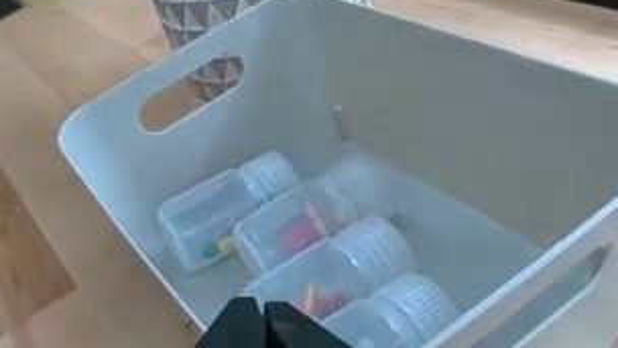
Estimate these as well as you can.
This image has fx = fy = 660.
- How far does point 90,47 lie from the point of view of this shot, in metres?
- 0.543 m or so.
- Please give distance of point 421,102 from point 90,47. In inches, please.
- 13.9 in or so.
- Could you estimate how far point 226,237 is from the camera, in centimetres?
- It's roughly 30.5 cm from the lens.
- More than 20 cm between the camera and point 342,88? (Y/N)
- Y.
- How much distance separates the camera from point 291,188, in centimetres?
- I'd say 31.6 cm.
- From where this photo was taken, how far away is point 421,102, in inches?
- 11.3 in or so.
